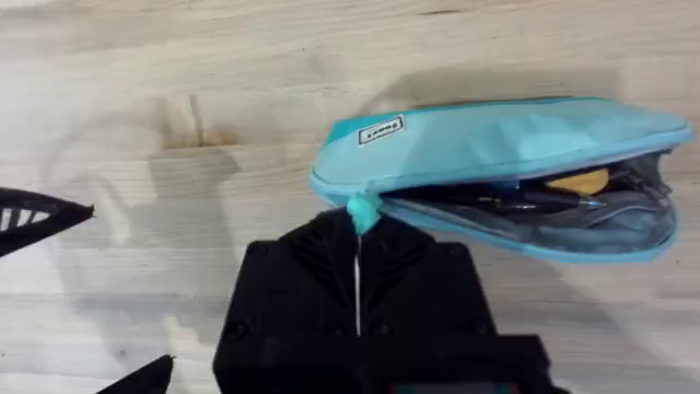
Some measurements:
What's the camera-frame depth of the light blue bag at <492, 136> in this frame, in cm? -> Somewhere near 23.8 centimetres.
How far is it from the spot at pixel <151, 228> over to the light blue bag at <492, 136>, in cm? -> roughly 31.1 centimetres
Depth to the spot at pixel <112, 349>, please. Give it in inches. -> Depth: 15.8 inches.
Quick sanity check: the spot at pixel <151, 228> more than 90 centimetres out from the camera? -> no
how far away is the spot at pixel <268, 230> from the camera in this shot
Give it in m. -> Close to 0.353 metres.
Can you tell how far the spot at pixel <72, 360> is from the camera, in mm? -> Roughly 412 millimetres.
